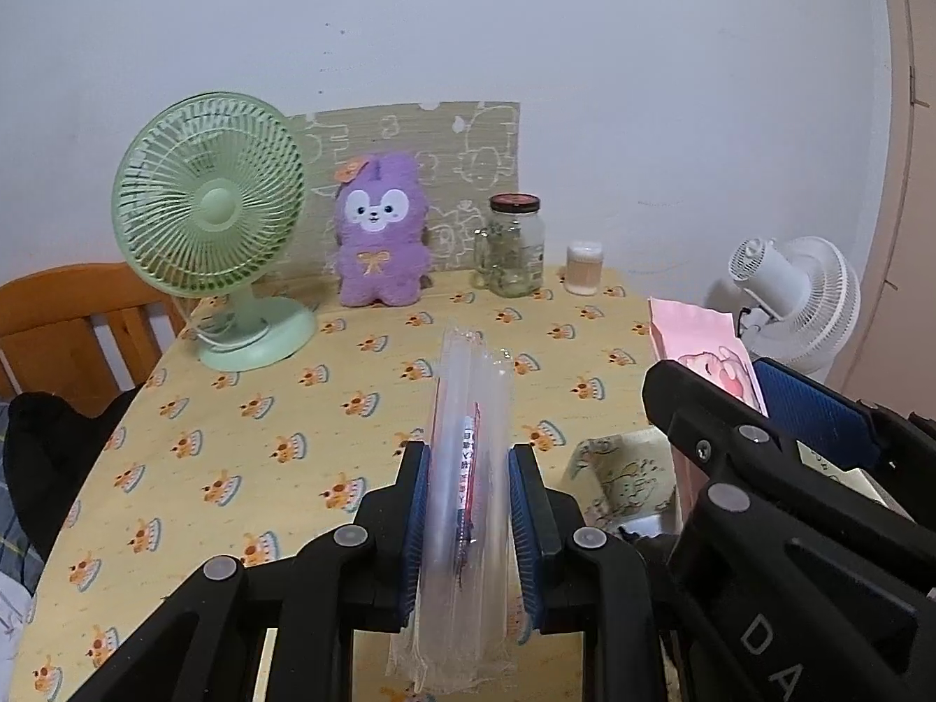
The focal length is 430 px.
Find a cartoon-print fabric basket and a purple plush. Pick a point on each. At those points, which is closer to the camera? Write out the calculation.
Cartoon-print fabric basket: at (620, 481), depth: about 24.8 cm
Purple plush: at (383, 260), depth: about 56.8 cm
Compare the depths: 24.8 < 56.8
Closer to the camera: cartoon-print fabric basket
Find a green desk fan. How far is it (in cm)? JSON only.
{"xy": [208, 187], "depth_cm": 32.9}
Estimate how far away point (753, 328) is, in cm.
67.4
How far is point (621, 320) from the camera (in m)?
0.554
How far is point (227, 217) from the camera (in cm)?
35.3
